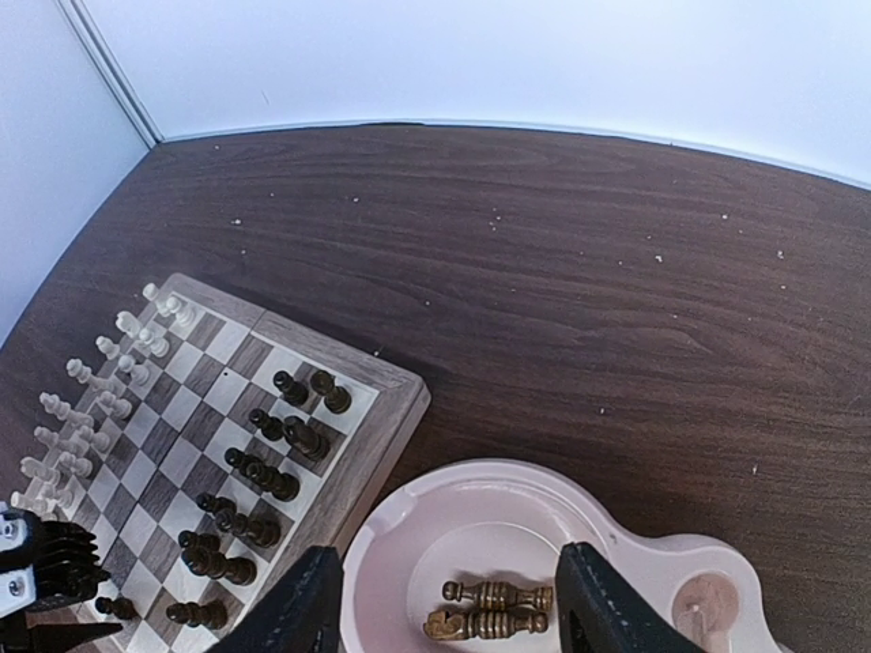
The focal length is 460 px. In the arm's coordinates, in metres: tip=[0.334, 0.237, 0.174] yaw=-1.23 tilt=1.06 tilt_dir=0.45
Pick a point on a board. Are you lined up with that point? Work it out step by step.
Board: pixel (200, 391)
Where the gripper would land if lowered vertically: (507, 595)
Offset right in the picture ≈ -0.210 m
Offset up in the picture ≈ 0.133 m
Picture right, in the arm's axes = (cos(yaw), sin(yaw)) = (cos(-1.23), sin(-1.23)) = (0.334, -0.942)
Picture up, in the arm's axes = (-sin(yaw), cos(yaw)) = (0.942, 0.334)
Move = offset right · picture right + offset up · picture up = -0.210 · (0.334, -0.942) + 0.133 · (0.942, 0.334) = (0.055, 0.242) m
Target = tip + move = (0.334, 0.237) + (0.055, 0.242) = (0.389, 0.479) m
Distance to move = √(0.055² + 0.242²) = 0.248 m
Lined up (within 0.02 m)? 0.248 ≥ 0.02, so no
